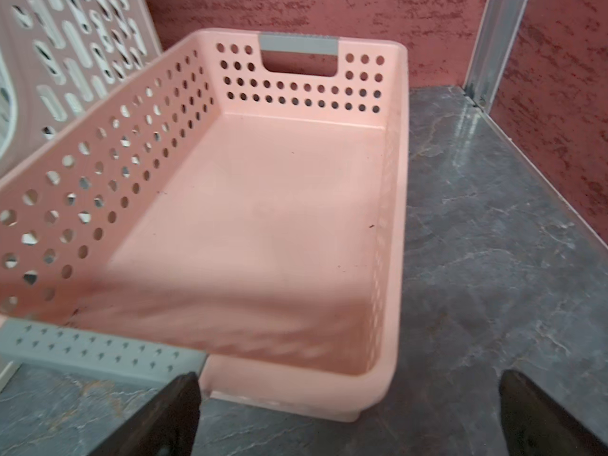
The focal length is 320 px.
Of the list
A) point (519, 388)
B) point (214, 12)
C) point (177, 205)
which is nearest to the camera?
point (519, 388)

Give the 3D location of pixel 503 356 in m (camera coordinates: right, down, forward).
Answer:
(0.125, 0.075, 0.187)

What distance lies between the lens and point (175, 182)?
0.301 meters

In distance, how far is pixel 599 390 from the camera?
17.1 cm

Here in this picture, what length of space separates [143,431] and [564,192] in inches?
16.16

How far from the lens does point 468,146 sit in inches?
12.59

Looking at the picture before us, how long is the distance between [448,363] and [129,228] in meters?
0.246

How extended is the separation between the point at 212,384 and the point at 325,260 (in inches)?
5.32

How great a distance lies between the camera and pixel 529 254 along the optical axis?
230mm

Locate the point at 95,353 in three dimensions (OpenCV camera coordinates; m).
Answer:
(-0.072, 0.041, 0.126)

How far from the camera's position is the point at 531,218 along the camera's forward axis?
25.2 cm

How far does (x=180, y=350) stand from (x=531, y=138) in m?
0.420

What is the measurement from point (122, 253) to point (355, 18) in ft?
1.129

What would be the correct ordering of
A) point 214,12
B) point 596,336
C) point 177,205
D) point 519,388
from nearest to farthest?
point 519,388 → point 596,336 → point 177,205 → point 214,12

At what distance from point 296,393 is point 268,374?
0.45 inches

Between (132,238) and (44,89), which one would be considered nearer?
(44,89)

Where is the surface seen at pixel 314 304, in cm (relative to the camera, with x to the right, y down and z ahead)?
(0.9, 4.8, 21.8)

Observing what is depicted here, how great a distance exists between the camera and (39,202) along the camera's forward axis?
0.674 feet

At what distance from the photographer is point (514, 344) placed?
19.1cm

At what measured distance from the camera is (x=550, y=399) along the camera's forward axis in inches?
2.90

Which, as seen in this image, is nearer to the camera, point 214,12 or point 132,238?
point 132,238

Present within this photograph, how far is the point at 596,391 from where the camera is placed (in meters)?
0.170
